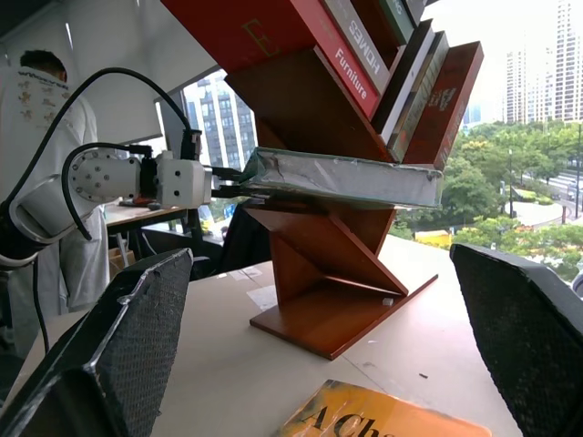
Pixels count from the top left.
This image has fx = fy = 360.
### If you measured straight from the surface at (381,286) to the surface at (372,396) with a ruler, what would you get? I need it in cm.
22.2 centimeters

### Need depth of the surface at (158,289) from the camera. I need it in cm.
7.9 centimeters

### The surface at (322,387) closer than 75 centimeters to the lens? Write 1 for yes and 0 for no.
1

